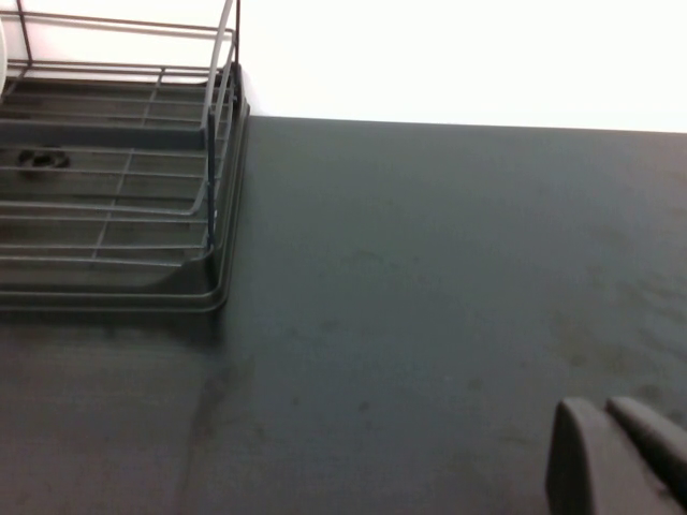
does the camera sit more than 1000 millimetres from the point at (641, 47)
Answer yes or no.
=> no
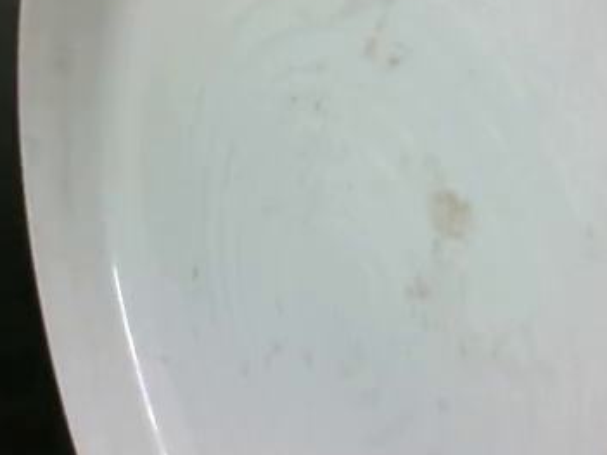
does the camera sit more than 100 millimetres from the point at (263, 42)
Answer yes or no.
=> yes
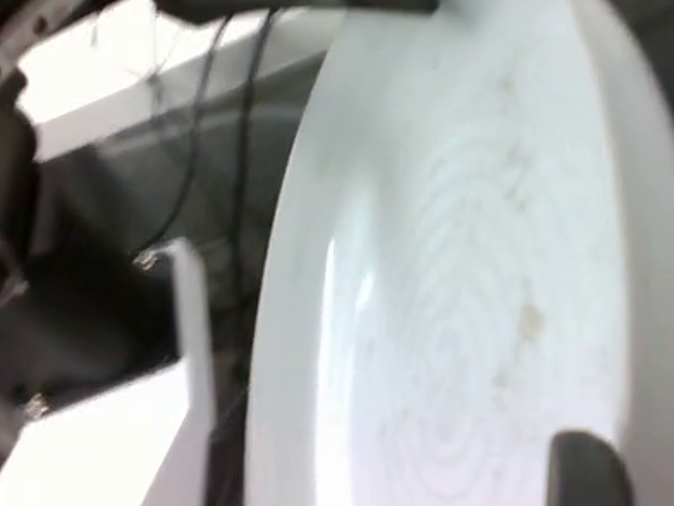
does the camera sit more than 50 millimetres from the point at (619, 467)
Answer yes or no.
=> yes
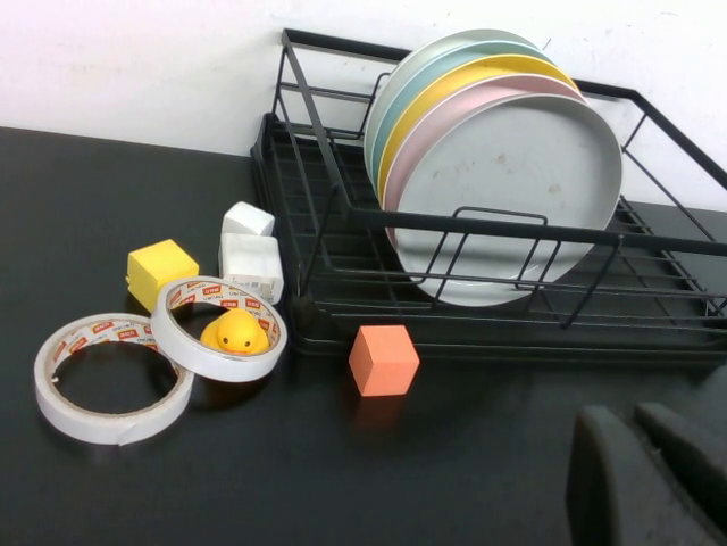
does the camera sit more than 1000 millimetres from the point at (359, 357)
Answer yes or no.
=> no
